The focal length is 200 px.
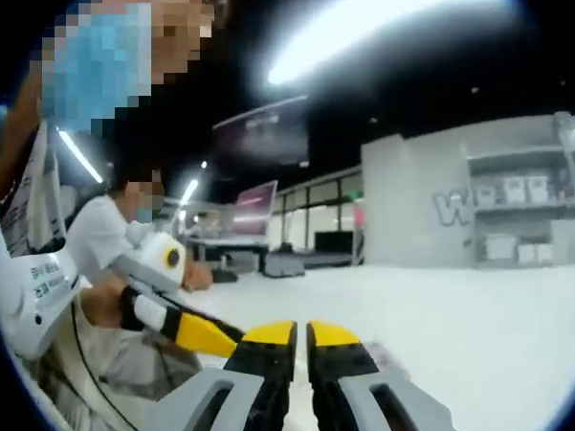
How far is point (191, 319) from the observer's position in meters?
0.14

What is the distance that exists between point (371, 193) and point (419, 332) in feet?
9.92

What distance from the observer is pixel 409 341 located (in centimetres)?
18.8

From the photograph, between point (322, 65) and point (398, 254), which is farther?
point (398, 254)

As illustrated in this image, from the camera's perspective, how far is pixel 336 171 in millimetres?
4449

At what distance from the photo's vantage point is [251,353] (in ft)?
0.22

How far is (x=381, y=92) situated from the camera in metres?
2.04

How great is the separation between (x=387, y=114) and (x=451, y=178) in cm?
126.7

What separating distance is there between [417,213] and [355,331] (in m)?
2.78

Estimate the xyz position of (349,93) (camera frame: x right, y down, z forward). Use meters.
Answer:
(0.790, -1.611, 2.228)

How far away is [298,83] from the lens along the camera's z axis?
2.23 metres

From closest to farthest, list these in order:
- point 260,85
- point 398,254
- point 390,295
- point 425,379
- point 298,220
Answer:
point 425,379 < point 390,295 < point 260,85 < point 398,254 < point 298,220

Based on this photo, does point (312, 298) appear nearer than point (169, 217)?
Yes

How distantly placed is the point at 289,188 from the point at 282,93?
11.525ft

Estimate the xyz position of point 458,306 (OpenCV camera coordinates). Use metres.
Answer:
(0.353, 0.181, 0.275)

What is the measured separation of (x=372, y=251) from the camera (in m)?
2.82

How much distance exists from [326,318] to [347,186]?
13.812 ft

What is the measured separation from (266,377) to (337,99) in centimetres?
294.1

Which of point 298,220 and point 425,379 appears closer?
point 425,379

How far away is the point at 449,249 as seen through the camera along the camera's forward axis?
1156mm

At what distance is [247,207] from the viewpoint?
0.96m

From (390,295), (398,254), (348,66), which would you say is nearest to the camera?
(390,295)

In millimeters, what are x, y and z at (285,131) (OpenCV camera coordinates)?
(-10, -359, 819)
